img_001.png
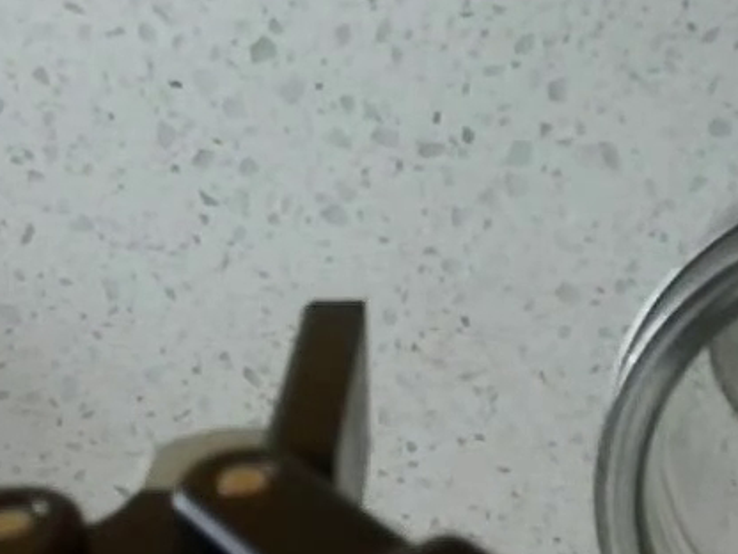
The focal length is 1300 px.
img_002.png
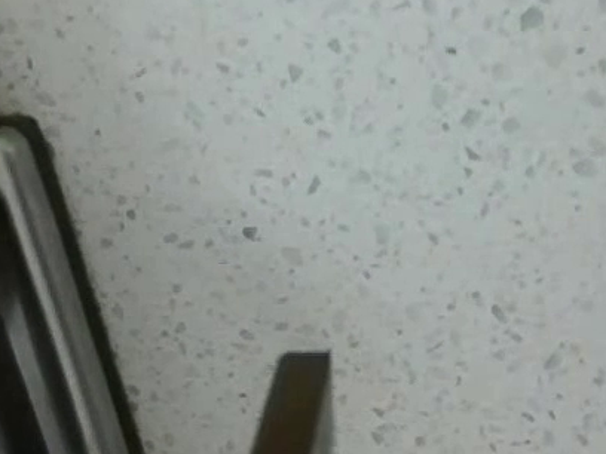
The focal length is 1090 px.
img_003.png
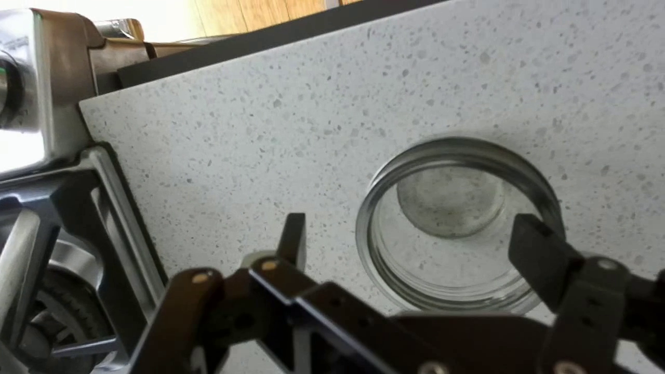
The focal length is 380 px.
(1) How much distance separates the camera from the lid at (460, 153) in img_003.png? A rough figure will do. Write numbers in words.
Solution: Twenty-one centimetres.
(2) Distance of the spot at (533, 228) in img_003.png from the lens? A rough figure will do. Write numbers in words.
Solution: Fourteen centimetres.
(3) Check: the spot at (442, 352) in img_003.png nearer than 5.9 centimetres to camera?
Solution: No.
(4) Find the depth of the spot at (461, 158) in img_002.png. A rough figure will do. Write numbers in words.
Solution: Twenty-four centimetres.
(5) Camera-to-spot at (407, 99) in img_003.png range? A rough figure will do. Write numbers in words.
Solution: Twenty-two centimetres.
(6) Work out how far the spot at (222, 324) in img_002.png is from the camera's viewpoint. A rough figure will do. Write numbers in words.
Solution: Twenty-nine centimetres.
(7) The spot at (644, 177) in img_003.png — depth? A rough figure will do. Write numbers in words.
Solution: Twenty centimetres.
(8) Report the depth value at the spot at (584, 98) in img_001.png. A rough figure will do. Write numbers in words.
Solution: Twenty-three centimetres.
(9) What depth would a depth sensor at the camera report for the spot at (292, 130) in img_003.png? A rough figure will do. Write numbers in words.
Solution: Twenty-four centimetres.
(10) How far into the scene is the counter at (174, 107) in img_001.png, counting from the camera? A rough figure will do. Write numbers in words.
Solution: Twenty-five centimetres.
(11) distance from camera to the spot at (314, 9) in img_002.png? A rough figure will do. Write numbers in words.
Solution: Twenty-five centimetres.
